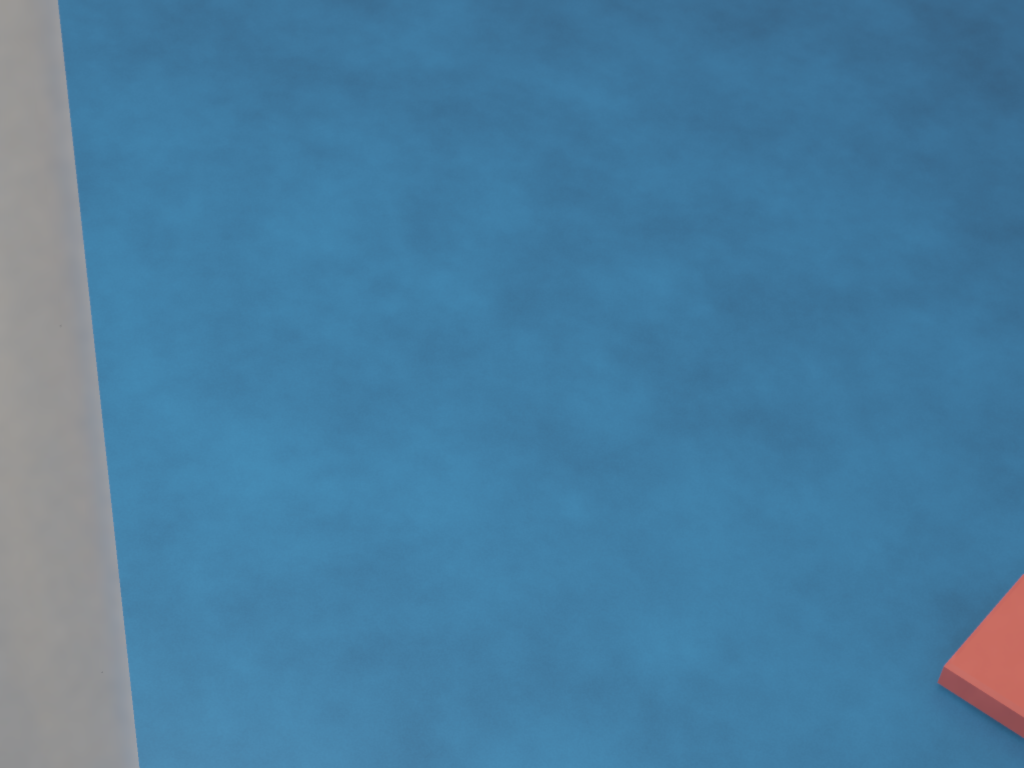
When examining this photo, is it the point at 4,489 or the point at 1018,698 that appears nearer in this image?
the point at 4,489

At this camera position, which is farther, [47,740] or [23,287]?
[47,740]

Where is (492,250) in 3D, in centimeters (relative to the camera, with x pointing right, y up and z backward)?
(-1.0, 6.6, -114.0)

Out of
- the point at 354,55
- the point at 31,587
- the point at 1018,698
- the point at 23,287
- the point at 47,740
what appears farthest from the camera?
the point at 354,55

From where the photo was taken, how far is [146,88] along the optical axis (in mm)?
1200

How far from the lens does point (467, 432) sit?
3.441ft

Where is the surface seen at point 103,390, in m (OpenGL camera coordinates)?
(-0.185, -0.003, -1.041)

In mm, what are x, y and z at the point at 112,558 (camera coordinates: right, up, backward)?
(-95, -41, -545)

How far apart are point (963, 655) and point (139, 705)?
0.343 meters

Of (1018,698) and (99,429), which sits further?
(1018,698)

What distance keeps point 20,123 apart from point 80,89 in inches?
30.59

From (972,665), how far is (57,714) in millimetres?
518

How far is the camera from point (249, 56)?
1.229 m

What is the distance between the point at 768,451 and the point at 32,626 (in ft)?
1.933

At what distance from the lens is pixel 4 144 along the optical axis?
0.433m

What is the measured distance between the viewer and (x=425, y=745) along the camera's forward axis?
3.024ft

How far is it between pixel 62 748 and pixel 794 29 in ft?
2.786

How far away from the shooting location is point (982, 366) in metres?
1.122

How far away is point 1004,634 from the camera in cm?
98.0

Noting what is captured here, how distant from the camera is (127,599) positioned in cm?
95.7

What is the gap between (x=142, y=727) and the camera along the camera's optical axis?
0.912 m

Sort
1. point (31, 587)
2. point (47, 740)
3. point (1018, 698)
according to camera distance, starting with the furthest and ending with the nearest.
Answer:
point (1018, 698)
point (47, 740)
point (31, 587)

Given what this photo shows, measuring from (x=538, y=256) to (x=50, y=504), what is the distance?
0.656 meters
